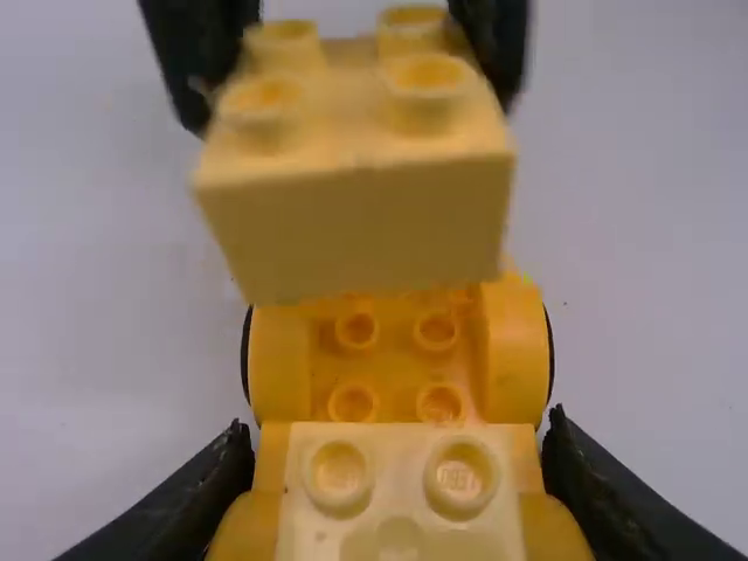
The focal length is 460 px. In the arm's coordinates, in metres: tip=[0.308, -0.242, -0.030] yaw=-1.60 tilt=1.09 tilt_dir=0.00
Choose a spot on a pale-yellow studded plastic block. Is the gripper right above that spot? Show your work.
Pale-yellow studded plastic block: pixel (357, 166)
Going straight down, the gripper lands at: (386, 450)
Error right in the image ~ 0.002 m
Error up in the image ~ 0.009 m
Image right, in the arm's axes = (cos(yaw), sin(yaw)) = (cos(-1.60), sin(-1.60)) = (-0.029, -1.000)
Image up, in the arm's axes = (-sin(yaw), cos(yaw)) = (1.000, -0.029)
Move = error right * image right + error up * image up = 0.002 * (-0.029, -1.000) + 0.009 * (1.000, -0.029) = (0.009, -0.002) m
New position = tip + move = (0.308, -0.242) + (0.009, -0.002) = (0.317, -0.244) m
Length of the move = sqrt(0.009**2 + (-0.002)**2) = 0.009 m
Lined up (within 0.02 m)? 0.009 < 0.02, so yes
